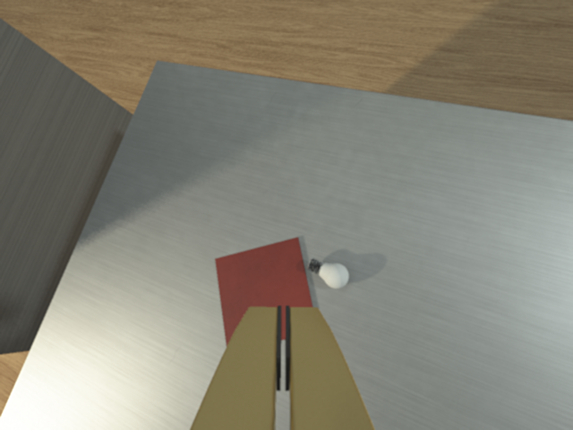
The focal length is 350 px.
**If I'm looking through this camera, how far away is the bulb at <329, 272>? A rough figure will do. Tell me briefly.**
Roughly 29 cm.

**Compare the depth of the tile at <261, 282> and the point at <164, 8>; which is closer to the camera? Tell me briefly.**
The tile at <261, 282> is closest.

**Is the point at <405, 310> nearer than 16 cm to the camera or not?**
No.

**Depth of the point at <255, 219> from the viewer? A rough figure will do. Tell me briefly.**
The point at <255, 219> sits about 34 cm away.

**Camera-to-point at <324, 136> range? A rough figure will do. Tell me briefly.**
The depth is 34 cm.

